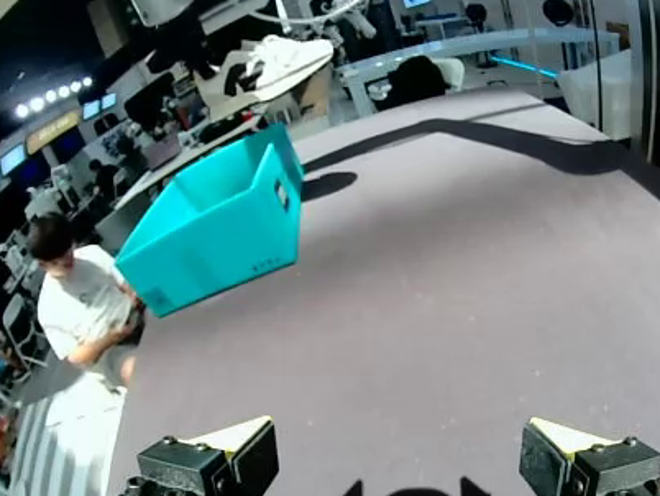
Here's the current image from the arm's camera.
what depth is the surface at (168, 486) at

0.061 m

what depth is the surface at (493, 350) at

0.294 m

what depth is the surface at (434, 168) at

0.617 m

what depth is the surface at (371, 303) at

0.410 m

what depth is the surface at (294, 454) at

0.294 m

